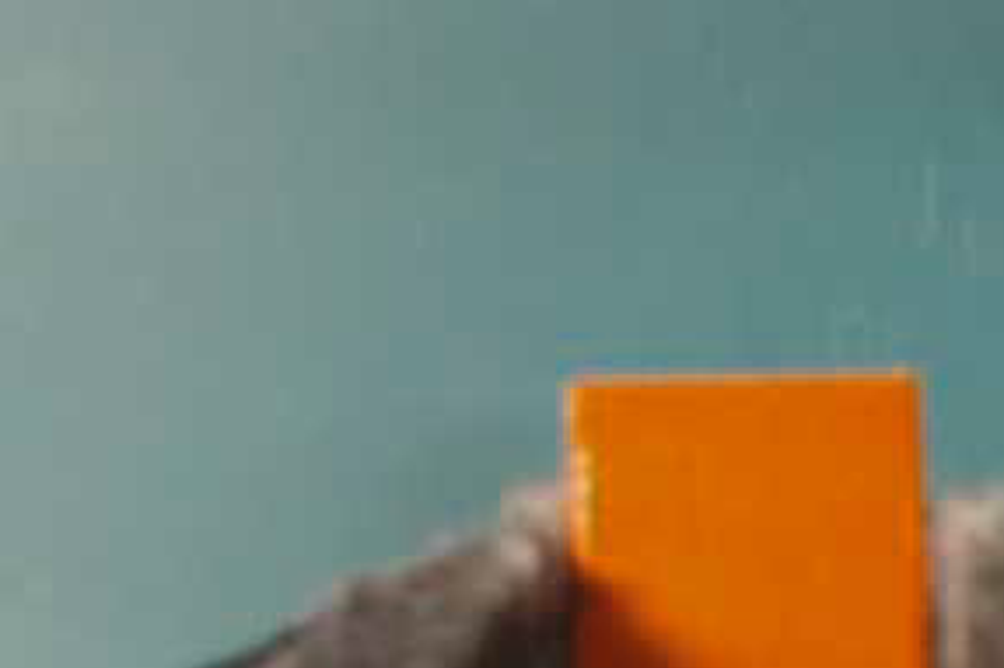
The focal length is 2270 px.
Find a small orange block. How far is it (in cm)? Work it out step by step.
Location: (746, 505)
Opposite edges: (574, 551), (920, 542)
Size in the image = √((920 - 574)² + (551 - 542)²) = 346 px
Real size ≈ 2.3 cm
Depth = focal length × real size / size in the image = 2270 × 2.3 / 346 = 15.1 cm
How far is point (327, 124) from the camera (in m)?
0.337
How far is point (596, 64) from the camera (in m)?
0.342
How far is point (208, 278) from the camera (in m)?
0.331
